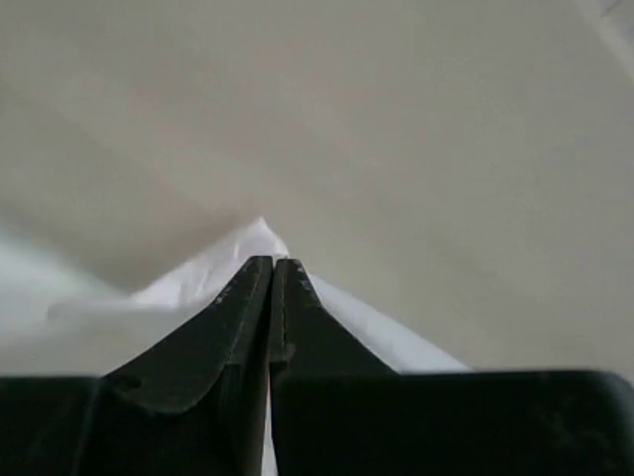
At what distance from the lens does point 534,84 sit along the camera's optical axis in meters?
0.560

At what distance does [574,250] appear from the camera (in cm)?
71.7

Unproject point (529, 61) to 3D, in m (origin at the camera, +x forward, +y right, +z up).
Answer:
(0.542, 0.191, 0.159)

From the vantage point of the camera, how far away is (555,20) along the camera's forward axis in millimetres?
521

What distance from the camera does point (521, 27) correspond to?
0.520 metres

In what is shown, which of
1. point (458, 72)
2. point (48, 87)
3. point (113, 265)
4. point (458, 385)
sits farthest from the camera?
point (113, 265)

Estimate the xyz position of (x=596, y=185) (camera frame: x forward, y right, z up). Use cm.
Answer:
(65.2, 29.7, 5.7)

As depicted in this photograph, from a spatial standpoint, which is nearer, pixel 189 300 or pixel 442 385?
pixel 442 385

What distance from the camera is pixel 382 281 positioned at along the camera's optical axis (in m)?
0.715

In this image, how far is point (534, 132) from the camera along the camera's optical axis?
1.959ft

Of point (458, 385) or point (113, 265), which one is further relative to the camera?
point (113, 265)

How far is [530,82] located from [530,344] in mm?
408

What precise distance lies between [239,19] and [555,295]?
1.717ft

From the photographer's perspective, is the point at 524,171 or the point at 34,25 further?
the point at 524,171

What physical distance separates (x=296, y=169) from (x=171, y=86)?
5.78 inches

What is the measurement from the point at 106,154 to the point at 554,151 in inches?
17.38

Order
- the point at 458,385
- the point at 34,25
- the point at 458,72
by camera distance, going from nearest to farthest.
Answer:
the point at 458,385 < the point at 34,25 < the point at 458,72

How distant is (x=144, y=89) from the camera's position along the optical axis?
0.515m

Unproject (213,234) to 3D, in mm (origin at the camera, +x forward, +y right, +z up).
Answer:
(637, -110, 4)

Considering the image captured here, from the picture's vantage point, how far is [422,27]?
0.508 metres

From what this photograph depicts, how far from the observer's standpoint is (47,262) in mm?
631

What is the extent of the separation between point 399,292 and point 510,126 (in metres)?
0.242

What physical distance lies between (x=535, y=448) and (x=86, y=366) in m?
0.641
